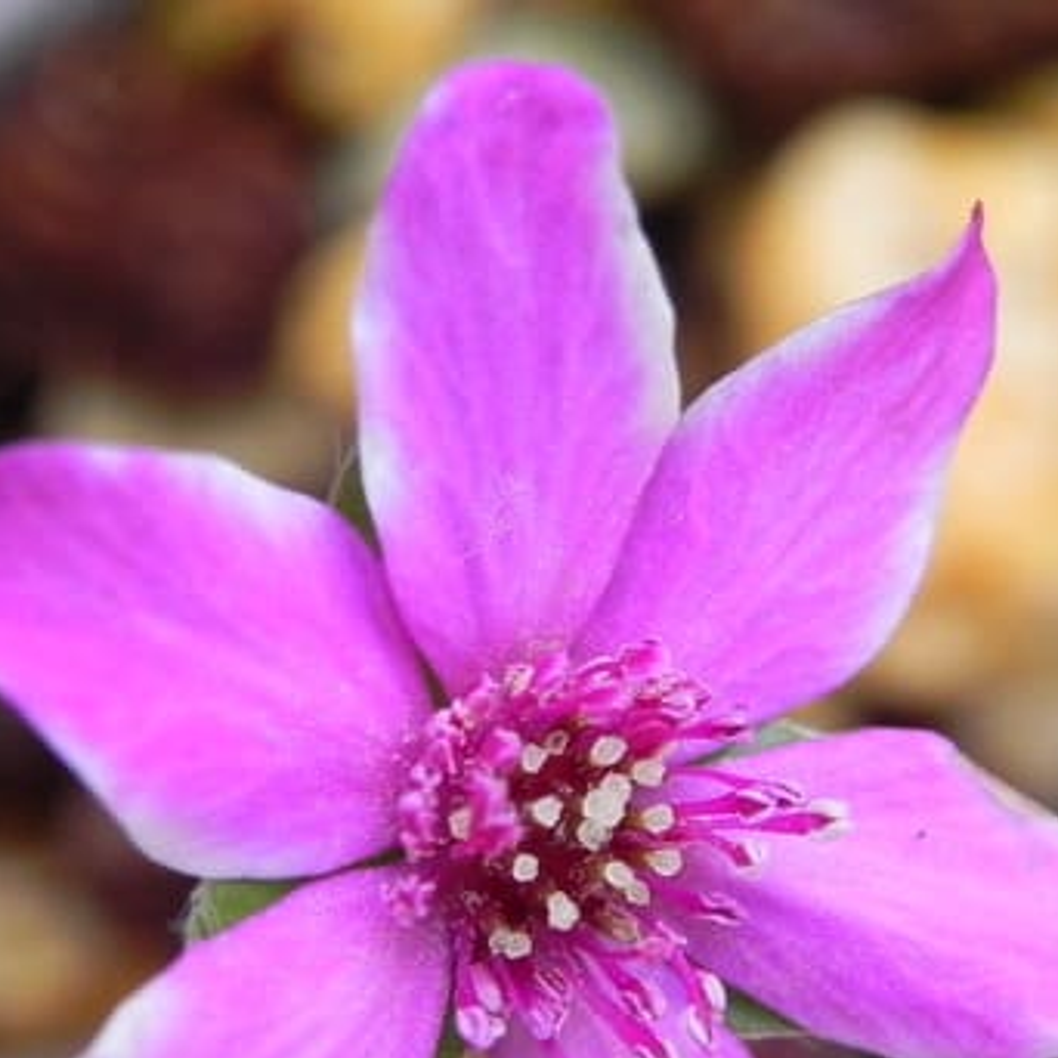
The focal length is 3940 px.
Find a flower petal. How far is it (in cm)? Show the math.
Location: (505, 366)
Edge pixels: (487, 669), (518, 63)
Size in pixels = √((518 - 487)² + (669 - 63)²) = 607 px
Physical size ≈ 1.0 cm
Distance from the camera = focal length · physical size / size in pixels = 3940 · 1.0 / 607 = 6.5 cm
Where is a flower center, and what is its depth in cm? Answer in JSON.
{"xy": [586, 861], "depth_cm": 7.0}
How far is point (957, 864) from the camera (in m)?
0.068
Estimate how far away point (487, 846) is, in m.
0.067
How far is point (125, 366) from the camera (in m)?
0.106
